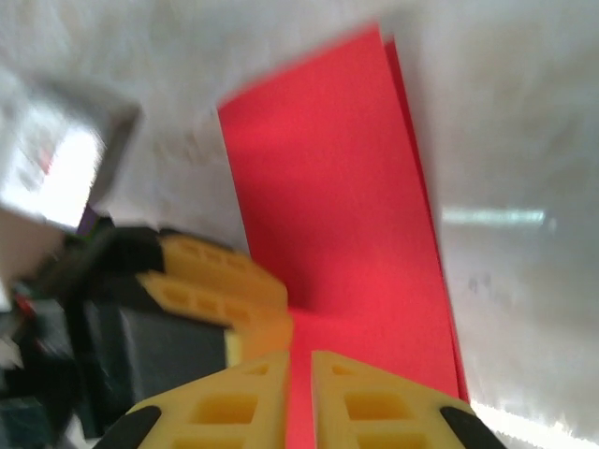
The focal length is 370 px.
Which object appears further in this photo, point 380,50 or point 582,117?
point 380,50

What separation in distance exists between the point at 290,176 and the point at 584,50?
114 mm

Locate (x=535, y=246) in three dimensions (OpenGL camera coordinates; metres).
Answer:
(0.076, -0.006, -0.118)

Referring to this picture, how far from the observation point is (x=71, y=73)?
1.021 feet

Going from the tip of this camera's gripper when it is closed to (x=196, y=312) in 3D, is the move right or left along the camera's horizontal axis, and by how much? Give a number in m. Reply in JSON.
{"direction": "left", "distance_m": 0.037}

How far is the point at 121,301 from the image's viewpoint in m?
0.12

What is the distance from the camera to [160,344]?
4.64 inches

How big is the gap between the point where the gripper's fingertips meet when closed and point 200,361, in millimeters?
44

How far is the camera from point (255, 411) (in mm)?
63

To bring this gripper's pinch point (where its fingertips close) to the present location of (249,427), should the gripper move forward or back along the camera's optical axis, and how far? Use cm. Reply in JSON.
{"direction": "back", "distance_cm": 3.5}

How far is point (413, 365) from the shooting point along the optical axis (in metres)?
0.14

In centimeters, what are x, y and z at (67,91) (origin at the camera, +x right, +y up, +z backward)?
(-6.1, 3.6, -9.6)

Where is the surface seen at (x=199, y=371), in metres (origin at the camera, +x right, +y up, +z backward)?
(-0.033, -0.047, -0.121)

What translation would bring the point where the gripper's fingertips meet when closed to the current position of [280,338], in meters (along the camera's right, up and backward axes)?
(-0.008, -0.008, -0.053)

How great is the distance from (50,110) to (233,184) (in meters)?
0.11

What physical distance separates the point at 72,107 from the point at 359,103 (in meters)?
0.10

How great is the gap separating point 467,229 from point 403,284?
0.03 metres

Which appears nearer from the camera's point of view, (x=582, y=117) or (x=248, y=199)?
(x=582, y=117)

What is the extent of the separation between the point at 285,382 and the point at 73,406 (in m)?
0.08

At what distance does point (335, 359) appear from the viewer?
8.3 centimetres

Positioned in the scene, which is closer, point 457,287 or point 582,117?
point 582,117

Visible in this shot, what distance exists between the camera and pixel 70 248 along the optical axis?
14.9 centimetres

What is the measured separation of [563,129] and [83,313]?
162 millimetres

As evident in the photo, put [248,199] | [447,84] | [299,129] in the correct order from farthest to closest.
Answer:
1. [248,199]
2. [299,129]
3. [447,84]

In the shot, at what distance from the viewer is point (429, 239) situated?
13.8 cm

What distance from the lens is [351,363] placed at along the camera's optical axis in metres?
0.08

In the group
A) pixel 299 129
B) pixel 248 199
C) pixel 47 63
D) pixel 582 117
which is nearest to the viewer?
pixel 582 117
